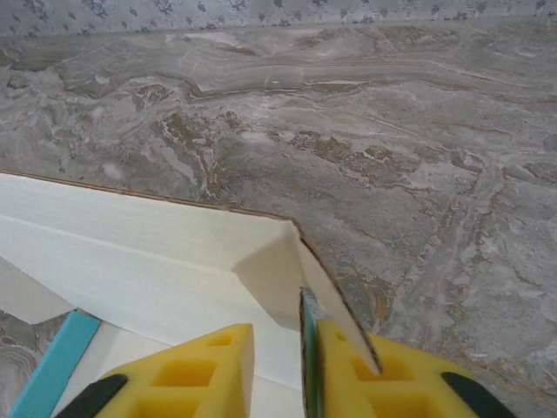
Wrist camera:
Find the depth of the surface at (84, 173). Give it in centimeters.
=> 36 centimeters
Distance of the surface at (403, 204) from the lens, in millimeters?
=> 281 millimeters
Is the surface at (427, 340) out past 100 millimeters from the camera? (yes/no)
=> yes
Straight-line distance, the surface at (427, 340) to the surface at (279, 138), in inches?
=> 9 inches
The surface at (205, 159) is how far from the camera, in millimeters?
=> 345 millimeters
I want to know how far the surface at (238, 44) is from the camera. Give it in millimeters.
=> 451 millimeters
